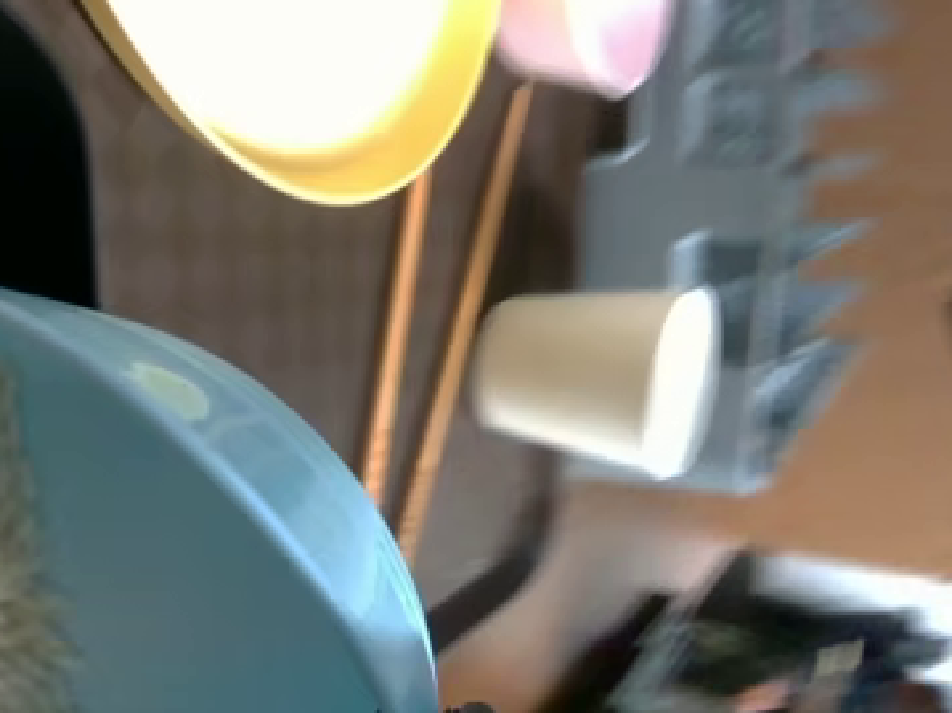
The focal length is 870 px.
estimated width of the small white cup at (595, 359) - 6.4 centimetres
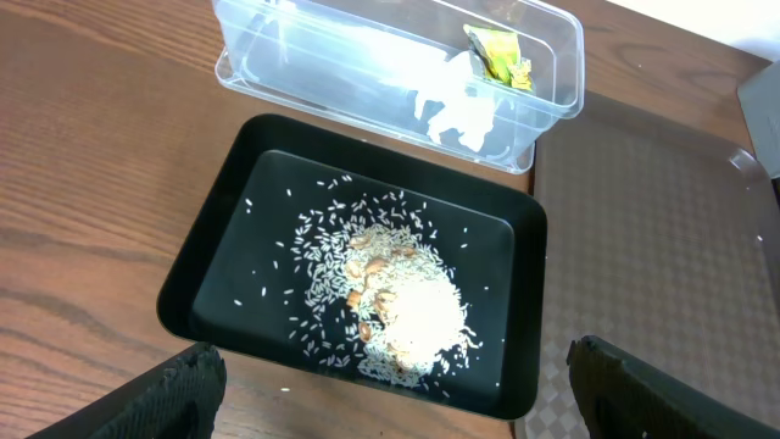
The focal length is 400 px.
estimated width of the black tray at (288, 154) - 18.9 centimetres
